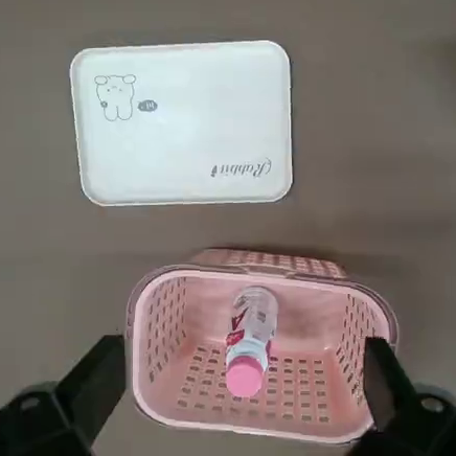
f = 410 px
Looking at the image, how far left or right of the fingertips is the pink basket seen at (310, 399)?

Best guess: 5.7 centimetres right.

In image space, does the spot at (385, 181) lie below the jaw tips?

No.

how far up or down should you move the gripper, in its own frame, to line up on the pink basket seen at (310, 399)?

Go 24.2 centimetres down.

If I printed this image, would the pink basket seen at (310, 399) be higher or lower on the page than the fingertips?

In the image, the pink basket seen at (310, 399) appears lower than the fingertips.

